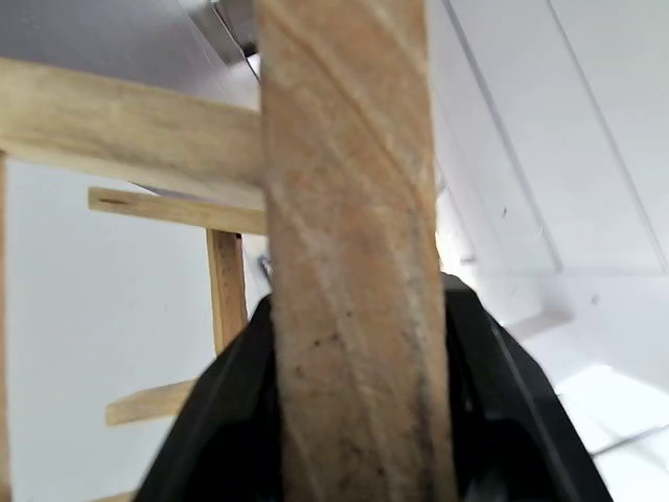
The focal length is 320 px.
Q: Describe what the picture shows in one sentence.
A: A wooden bar fills the middle of the view in front of black gripper fingers, with more pieces of wood and pale panels behind it.
Q: Find the distance between the surface at (297, 51) and the camera.
A: 64 mm
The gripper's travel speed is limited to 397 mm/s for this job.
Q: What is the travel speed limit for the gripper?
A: The travel speed limit is 397 mm/s.
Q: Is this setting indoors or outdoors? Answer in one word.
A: Indoors
Q: Which has the larger distance to the camera, the crossbar located at (225, 288) or the surface at (340, 40)?
A: the crossbar located at (225, 288)
Q: depth check: the surface at (339, 16) vs the surface at (15, 393), which is farther
A: the surface at (15, 393)
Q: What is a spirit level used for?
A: Checking if a surface is level
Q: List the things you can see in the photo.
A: Wooden bars, black gripper fingers, pale panels
